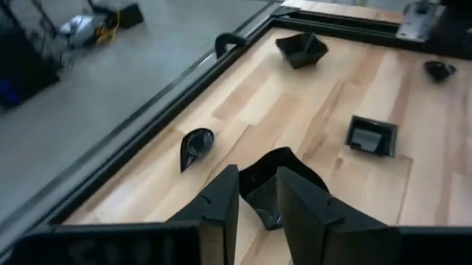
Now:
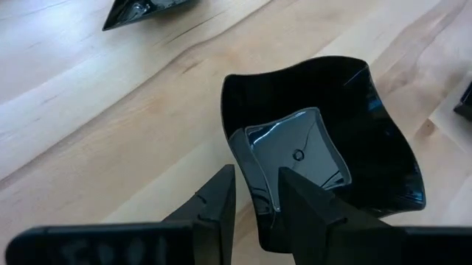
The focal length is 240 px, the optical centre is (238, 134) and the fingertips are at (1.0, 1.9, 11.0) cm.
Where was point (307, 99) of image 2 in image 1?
[271, 170]
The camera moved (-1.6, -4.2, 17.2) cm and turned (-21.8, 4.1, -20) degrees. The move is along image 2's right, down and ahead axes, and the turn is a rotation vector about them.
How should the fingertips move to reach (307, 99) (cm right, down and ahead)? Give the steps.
In image 1: (271, 170)
Lens distortion: small
Corrected for the turn = (271, 170) rotated by (21.8, -4.1, 20) degrees = (256, 86)
Shift in x = 256 − 307 = -51 px
Pixels from centre = 256 − 238 = 18 px
Depth = (focal length × move right − pixels from centre × move ahead) ÷ shift = (240 × (-1.6) − 18 × 17.2) ÷ (-51) = (-384 − 309.6) ÷ (-51) = -693.6 ÷ (-51) = 13.6 cm
Right of the camera = (x − centre x) × depth ÷ focal length = (307 − 238) × 13.6 ÷ 240 = 3.9 cm
Down from the camera = (y − centre y) × depth ÷ focal length = (99 − 134) × 13.6 ÷ 240 = -2.0 cm
From the fingertips = (right, down, depth) − fingertips = (3.9, -2.0, 13.6) − (1.0, 1.9, 11.0) = (2.9, -3.9, 2.6) cm
Is that point where the fingertips would close? no
